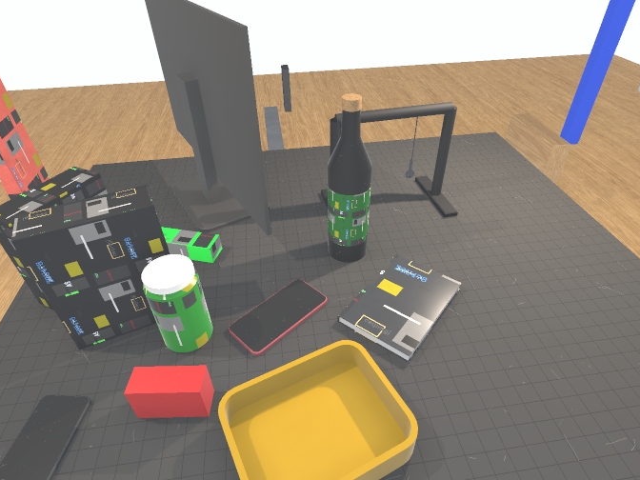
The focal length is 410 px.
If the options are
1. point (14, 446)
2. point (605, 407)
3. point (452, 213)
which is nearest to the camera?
point (14, 446)

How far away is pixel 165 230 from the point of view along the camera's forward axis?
80.9 cm

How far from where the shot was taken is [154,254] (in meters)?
0.60

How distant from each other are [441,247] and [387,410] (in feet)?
1.22

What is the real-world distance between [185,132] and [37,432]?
0.71 meters

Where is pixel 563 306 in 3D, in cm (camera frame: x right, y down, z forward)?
(40.6, 11.0, 68.7)

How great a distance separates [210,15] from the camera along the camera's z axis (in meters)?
0.60

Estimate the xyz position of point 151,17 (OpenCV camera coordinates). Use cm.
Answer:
(-37.0, -49.0, 90.8)

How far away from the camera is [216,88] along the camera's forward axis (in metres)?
0.69

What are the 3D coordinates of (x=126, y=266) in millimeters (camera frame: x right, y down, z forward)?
(-277, 37, 589)

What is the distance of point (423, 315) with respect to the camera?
656 mm

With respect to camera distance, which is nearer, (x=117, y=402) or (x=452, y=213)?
(x=117, y=402)

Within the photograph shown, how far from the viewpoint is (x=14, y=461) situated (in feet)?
1.64

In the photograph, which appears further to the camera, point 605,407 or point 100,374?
point 100,374

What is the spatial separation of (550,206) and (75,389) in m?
0.96

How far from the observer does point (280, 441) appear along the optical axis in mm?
518

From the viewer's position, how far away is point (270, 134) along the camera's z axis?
2.71 metres

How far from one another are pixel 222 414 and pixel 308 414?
11.3 cm

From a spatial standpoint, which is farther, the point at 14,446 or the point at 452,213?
the point at 452,213

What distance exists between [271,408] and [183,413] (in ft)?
0.38

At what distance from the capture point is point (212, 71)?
2.228 ft

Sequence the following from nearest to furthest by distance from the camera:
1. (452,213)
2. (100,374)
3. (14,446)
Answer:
1. (14,446)
2. (100,374)
3. (452,213)

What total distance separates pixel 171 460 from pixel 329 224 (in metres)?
0.44
